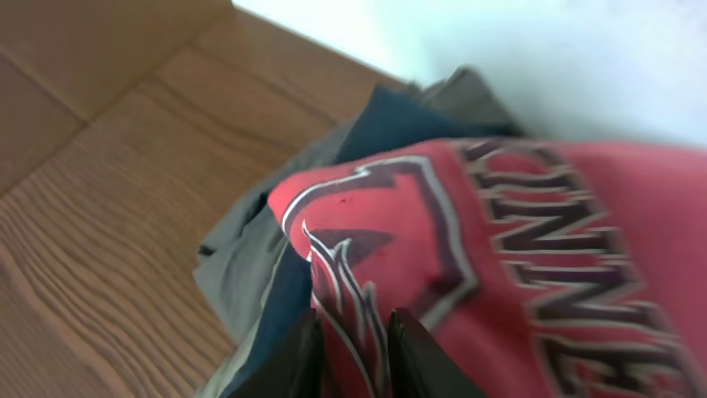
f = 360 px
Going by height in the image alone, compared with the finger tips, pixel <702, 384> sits lower.
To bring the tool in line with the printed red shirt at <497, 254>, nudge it right.
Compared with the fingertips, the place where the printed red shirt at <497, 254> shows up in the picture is higher.
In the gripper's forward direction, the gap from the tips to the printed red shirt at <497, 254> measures 1.5in.
